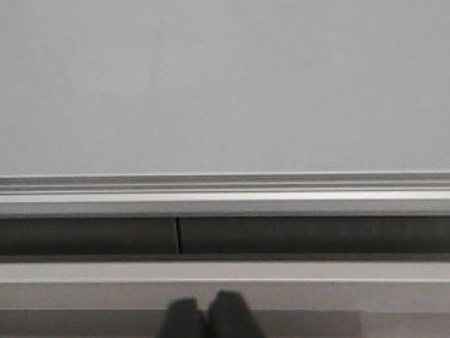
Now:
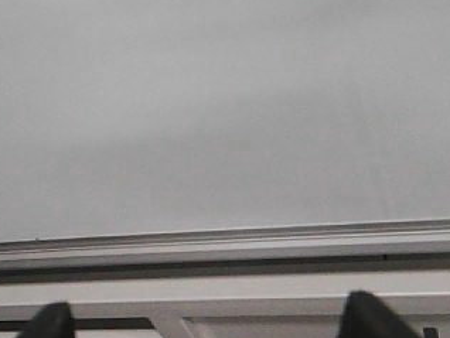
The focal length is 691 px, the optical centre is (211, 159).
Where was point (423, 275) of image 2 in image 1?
[205, 264]
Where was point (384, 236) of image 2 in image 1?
[164, 192]
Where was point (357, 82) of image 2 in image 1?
out of view
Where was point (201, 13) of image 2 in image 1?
out of view
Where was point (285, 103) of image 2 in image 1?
[77, 11]
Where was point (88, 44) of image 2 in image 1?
out of view
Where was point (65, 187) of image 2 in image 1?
out of view
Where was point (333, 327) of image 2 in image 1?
out of view
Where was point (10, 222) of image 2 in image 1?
out of view
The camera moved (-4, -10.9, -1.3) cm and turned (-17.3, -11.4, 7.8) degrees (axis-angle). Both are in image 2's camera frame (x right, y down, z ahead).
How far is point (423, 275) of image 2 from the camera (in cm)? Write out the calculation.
In image 1: (205, 264)
Lens distortion: small
Without the rotation = (205, 264) rotated by (17.3, 11.4, -7.8) degrees = (345, 44)
Shift in y = 44 - 275 = -231 px
Pixels from centre = 44 - 159 = -115 px
Depth = (focal length * move down - pixels from centre * move ahead) / shift = (691 * (-10.9) - (-115) * (-1.3)) / (-231) = (-7531.9 - 149.5) / (-231) = -7681.4 / (-231) = 33.3 cm
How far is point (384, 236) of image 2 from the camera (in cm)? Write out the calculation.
In image 1: (164, 192)
Lens distortion: small
Without the rotation = (164, 192) rotated by (17.3, 11.4, -7.8) degrees = (294, -24)
Shift in y = -24 - 236 = -260 px
Pixels from centre = -24 - 159 = -183 px
Depth = (focal length * move down - pixels from centre * move ahead) / shift = (691 * (-10.9) - (-183) * (-1.3)) / (-260) = (-7531.9 - 237.9) / (-260) = -7769.8 / (-260) = 29.9 cm
